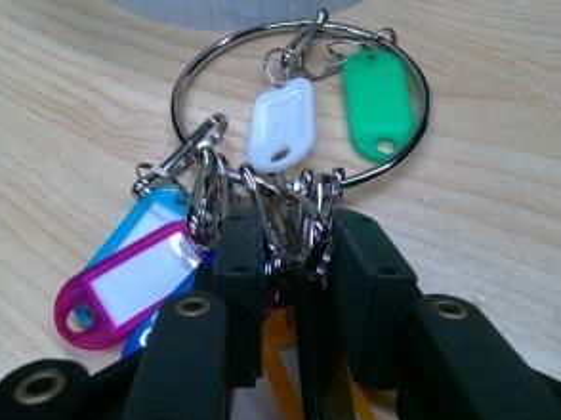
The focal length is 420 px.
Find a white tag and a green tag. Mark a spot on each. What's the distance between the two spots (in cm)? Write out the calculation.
White tag: at (285, 132), depth ~ 13.5 cm
Green tag: at (376, 88), depth ~ 14.4 cm
Difference in the image plane ~ 3.7 cm
Depth difference = 14.4 - 13.5 = 0.9 cm
Distance = sqrt(difference in the image plane**2 + depth difference**2) = sqrt(3.7**2 + 0.9**2) = 3.8 cm
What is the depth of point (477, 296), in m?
0.11
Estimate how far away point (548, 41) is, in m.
0.16
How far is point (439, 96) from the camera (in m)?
0.15
